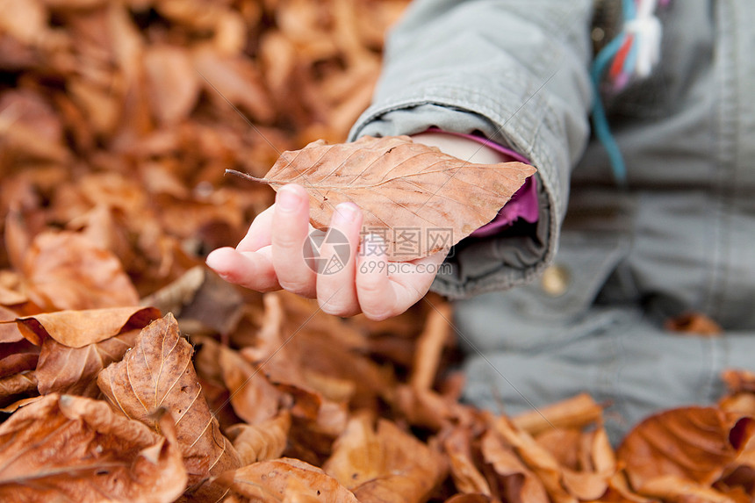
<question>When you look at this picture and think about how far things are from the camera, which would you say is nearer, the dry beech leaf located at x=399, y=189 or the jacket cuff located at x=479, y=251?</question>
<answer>The dry beech leaf</answer>
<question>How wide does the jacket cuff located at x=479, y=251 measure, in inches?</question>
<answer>2.8 in</answer>
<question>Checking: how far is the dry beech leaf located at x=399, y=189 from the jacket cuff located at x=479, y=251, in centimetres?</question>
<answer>6.1 cm</answer>
